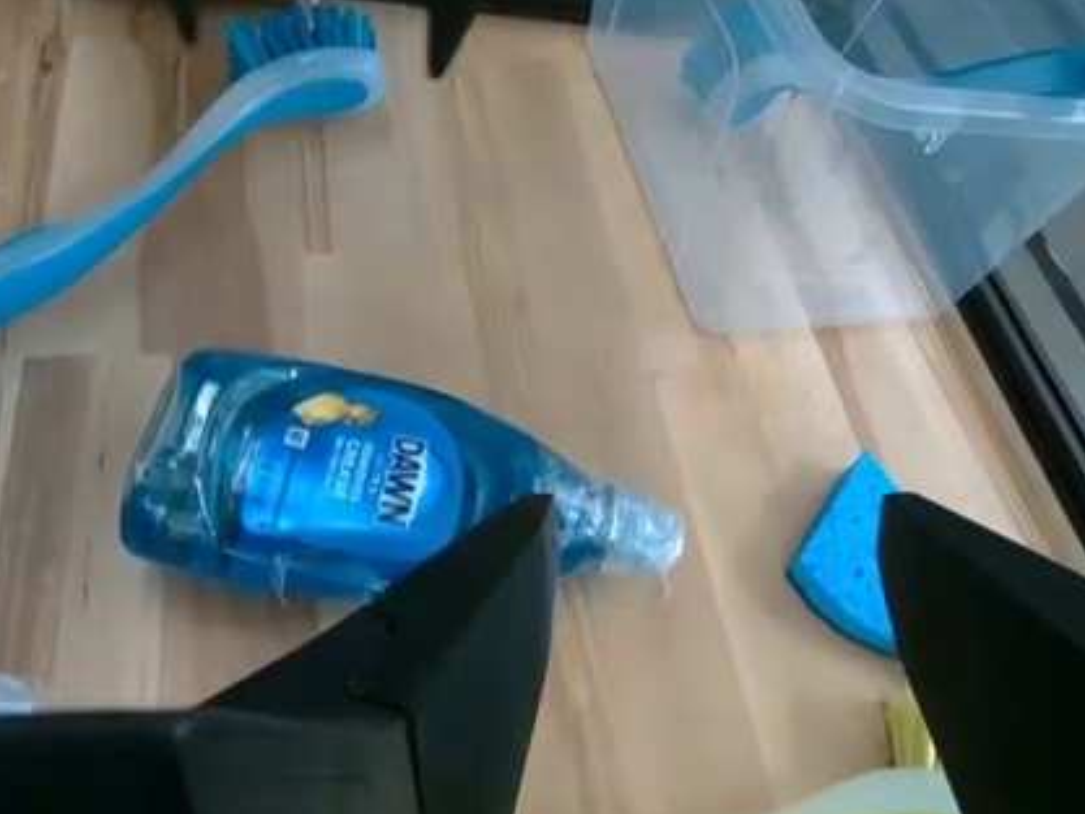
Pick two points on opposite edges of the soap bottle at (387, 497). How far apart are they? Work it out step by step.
Real size ≈ 16.4 cm
Endpoints: (138, 448), (677, 555)
Size in pixels = √((677 - 138)² + (555 - 448)²) = 550 px
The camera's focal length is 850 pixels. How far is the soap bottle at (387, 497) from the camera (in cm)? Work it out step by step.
Depth = focal length × real size / size in pixels = 850 × 16.4 / 550 = 25.3 cm
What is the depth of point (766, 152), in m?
0.311
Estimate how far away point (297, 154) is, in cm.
36.4
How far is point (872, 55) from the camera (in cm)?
49.6
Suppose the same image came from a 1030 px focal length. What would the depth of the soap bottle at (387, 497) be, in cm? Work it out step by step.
Depth = focal length × real size / size in pixels = 1030 × 16.4 / 550 = 30.7 cm
